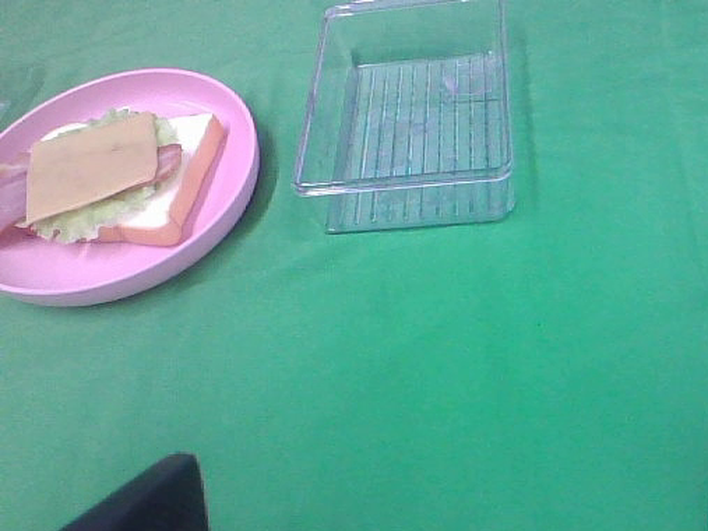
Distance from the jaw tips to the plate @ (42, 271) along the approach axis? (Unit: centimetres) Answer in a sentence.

Only counting the approach direction, the plate @ (42, 271) is forward of the fingertip plane by 33.2 centimetres.

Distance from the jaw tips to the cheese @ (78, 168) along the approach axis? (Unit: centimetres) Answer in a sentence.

Only counting the approach direction, the cheese @ (78, 168) is forward of the fingertip plane by 37.4 centimetres.

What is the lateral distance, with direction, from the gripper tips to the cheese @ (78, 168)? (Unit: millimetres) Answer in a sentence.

Laterally, the cheese @ (78, 168) lies away from the gripper tips by 236 millimetres to the left.

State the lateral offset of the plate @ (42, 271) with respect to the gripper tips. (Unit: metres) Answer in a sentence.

The left/right displacement of the plate @ (42, 271) relative to the tool tip is 0.250 metres to the left.

